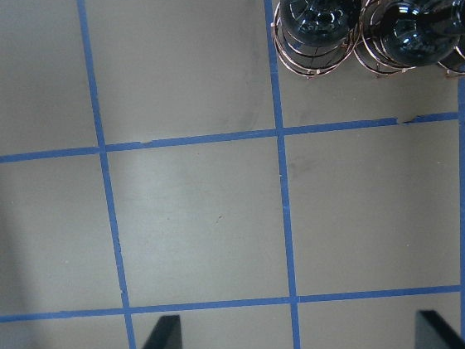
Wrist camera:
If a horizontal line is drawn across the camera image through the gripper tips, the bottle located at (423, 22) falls above it.
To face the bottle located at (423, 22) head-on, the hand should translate 116mm to the right and 168mm up.
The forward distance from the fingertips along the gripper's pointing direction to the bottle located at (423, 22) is 176mm.
